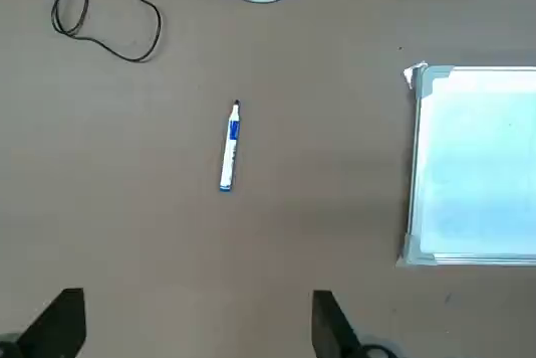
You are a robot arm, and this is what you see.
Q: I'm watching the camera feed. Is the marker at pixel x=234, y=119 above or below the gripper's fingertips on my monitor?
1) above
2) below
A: 1
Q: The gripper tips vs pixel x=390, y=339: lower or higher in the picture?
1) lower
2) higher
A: 2
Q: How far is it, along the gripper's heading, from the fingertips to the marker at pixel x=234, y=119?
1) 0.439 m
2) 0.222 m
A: 1
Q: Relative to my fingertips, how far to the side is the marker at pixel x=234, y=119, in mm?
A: 20 mm right
